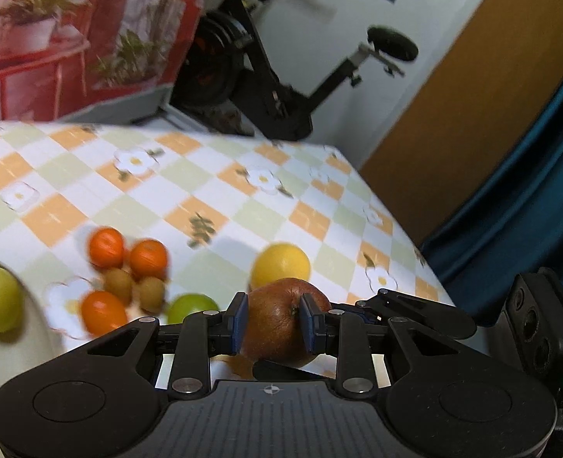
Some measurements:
Query: Compute the depth of the spot at column 195, row 243 in camera coordinates.
a: 127 mm
b: 192 mm
c: 85 mm
d: 288 mm
Result: d
Query: How much more depth does the spot at column 407, row 91 have than the spot at column 433, row 289?
a: 738 mm
b: 521 mm
c: 368 mm
Result: a
Query: Quick one: how much further out is the spot at column 311, row 68 than the spot at column 454, row 167?
a: 520 mm
b: 1137 mm
Result: a
